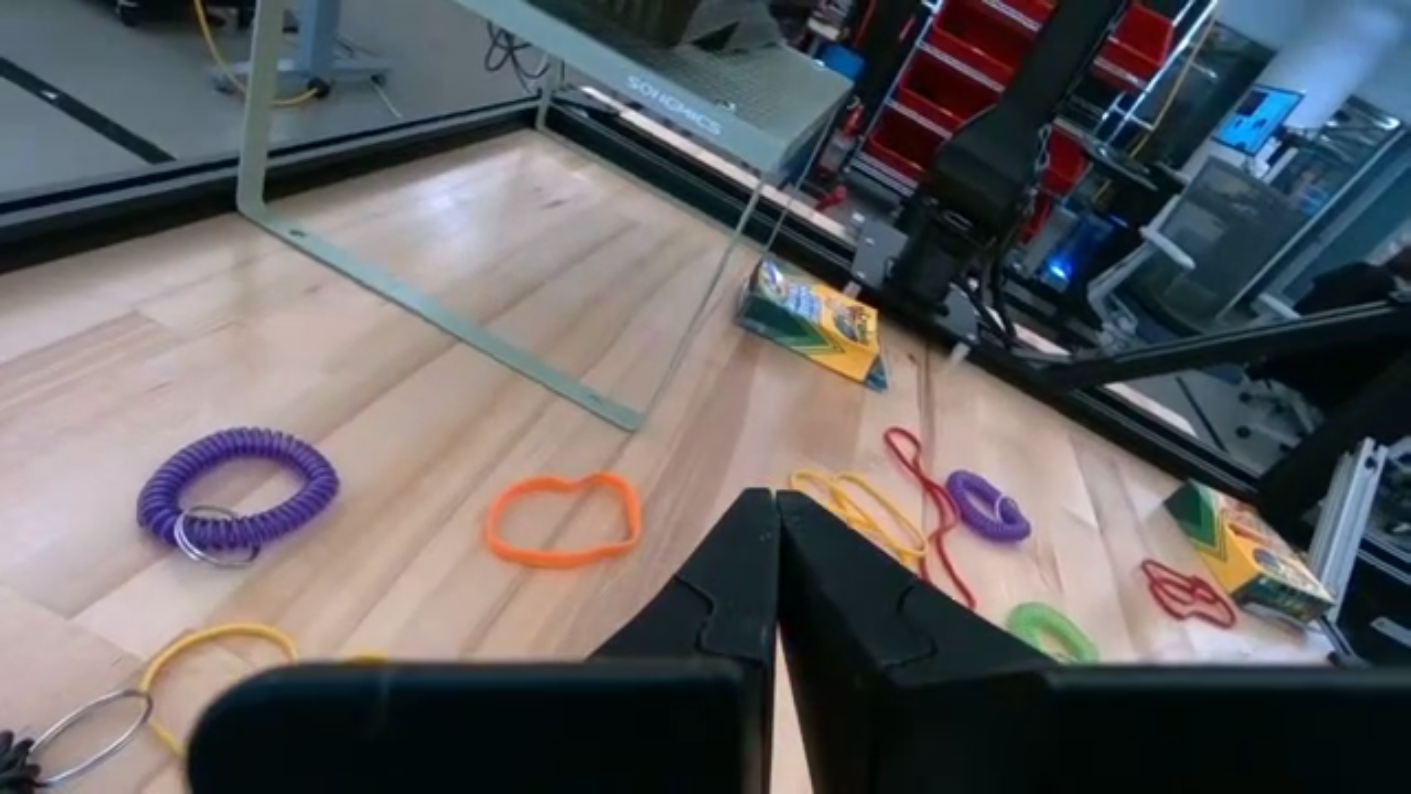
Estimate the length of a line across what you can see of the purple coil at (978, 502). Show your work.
Physical span ≈ 5.2 cm
Endpoints: (949, 481), (1023, 536)
Span in the image = √((1023 - 949)² + (536 - 481)²) = 92 px
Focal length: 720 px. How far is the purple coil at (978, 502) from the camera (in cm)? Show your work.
Distance from the camera = focal length × physical span / span in the image = 720 × 5.2 / 92 = 40.7 cm
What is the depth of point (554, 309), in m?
0.403
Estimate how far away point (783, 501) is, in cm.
10.0
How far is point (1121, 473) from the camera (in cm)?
57.6
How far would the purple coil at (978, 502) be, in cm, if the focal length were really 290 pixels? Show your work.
Distance from the camera = focal length × physical span / span in the image = 290 × 5.2 / 92 = 16.4 cm
